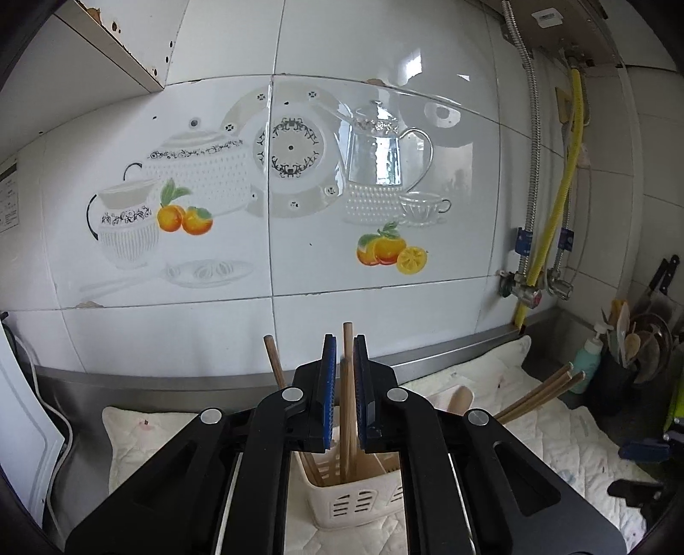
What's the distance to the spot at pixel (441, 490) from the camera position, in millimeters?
41 millimeters
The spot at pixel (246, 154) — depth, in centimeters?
23.4 centimeters
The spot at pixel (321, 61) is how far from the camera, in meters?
0.218 meters
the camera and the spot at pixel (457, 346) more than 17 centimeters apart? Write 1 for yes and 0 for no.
1
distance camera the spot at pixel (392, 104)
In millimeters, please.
258 millimeters
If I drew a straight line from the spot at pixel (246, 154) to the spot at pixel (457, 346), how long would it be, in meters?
0.405 meters
